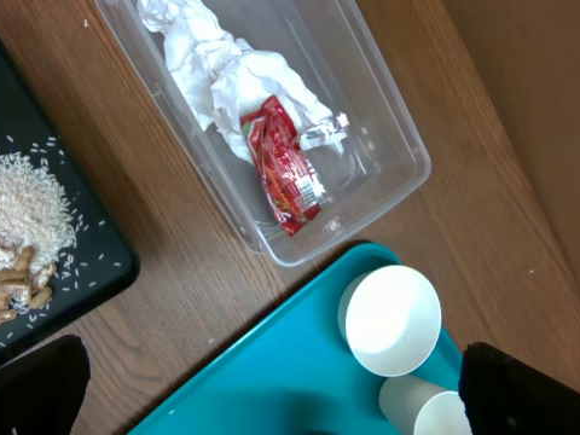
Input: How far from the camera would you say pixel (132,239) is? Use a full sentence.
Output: The depth at pixel (132,239) is 0.390 meters.
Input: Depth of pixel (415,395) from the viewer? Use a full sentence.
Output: Along the camera's viewing axis, pixel (415,395) is 0.418 meters out.
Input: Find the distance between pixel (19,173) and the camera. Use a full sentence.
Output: Pixel (19,173) sits 0.353 meters from the camera.
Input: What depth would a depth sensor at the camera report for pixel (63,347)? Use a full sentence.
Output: The distance from the camera to pixel (63,347) is 0.084 meters.
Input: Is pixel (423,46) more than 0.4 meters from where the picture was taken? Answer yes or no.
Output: Yes
